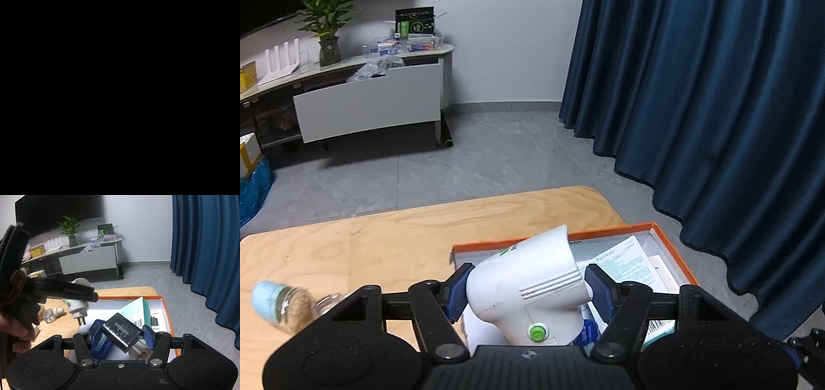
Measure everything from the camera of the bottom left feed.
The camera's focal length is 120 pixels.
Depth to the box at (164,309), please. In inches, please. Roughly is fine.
10 inches.
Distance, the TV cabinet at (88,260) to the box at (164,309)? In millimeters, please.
982 millimeters.
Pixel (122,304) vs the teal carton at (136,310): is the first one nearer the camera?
No.
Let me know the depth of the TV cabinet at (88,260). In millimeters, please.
1084 millimeters.
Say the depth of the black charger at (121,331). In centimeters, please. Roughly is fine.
11 centimeters.
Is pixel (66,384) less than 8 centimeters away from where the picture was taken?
Yes.
